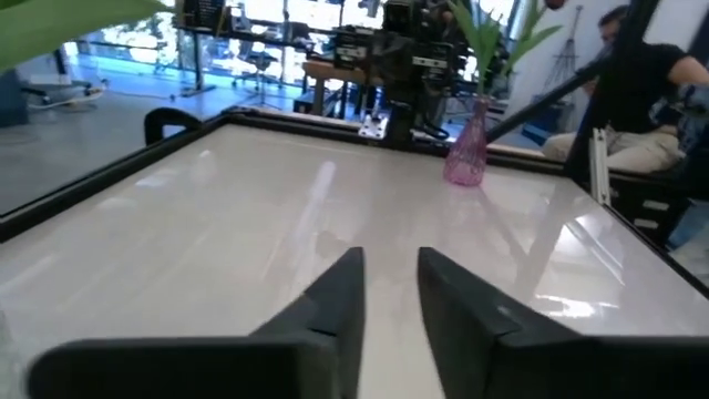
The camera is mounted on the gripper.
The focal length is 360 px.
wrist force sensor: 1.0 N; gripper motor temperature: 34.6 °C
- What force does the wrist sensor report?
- 1.0 N
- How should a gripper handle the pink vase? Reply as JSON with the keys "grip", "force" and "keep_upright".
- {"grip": "around the body, clear of the leaves", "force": "gentle", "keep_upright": true}
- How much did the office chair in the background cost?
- The photo can't show what the chair cost, so I can't tell.
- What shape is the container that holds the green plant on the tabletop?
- It is wide and rounded at the bottom and narrows to a slim neck.
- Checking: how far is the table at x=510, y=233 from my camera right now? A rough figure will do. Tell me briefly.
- Maybe 19 inches.
